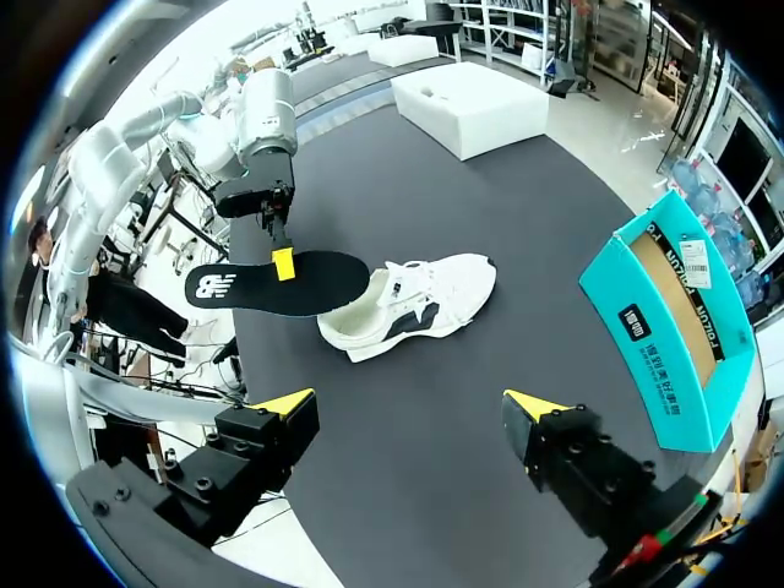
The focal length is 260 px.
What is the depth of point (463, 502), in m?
0.310
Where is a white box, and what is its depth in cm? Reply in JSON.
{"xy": [472, 103], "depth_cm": 44.2}
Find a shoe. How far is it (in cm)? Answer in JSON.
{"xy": [423, 300], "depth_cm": 35.9}
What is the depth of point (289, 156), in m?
0.290
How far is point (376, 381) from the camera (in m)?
0.410
